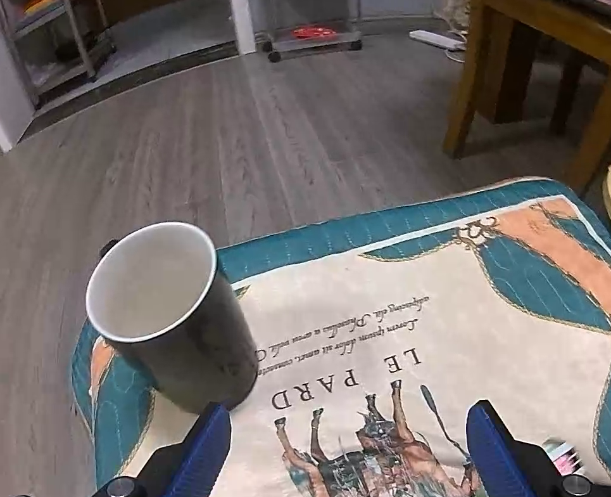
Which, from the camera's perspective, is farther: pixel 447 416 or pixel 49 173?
pixel 49 173

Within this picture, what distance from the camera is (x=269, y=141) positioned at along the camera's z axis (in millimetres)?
920

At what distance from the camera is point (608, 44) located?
1.145ft

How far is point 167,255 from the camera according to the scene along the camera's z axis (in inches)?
8.97

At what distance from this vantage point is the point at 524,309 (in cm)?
28.2

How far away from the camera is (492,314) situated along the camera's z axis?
284 mm

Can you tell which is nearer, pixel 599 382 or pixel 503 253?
pixel 599 382

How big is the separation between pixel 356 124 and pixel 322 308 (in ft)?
2.402

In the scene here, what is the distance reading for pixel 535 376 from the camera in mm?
242

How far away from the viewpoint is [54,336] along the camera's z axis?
61.2 cm

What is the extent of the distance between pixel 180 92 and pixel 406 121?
2.567ft

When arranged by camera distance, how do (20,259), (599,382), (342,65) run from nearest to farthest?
(599,382) → (20,259) → (342,65)

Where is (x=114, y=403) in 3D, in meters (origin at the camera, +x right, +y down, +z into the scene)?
(-0.155, 0.114, 0.265)

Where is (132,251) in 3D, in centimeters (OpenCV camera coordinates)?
(-10.6, -0.1, 22.2)

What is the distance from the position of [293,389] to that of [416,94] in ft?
3.280

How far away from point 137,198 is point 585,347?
88.0 centimetres

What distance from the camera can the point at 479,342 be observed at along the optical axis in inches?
10.58

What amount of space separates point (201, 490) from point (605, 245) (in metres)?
0.401

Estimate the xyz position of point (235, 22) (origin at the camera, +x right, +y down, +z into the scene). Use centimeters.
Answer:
(-29.1, -89.4, 133.5)

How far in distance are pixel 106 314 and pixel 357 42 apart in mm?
1405

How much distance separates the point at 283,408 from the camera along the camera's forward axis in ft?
0.834

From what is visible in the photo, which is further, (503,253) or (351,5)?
(351,5)

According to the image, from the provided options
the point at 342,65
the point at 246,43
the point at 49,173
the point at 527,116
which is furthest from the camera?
the point at 246,43
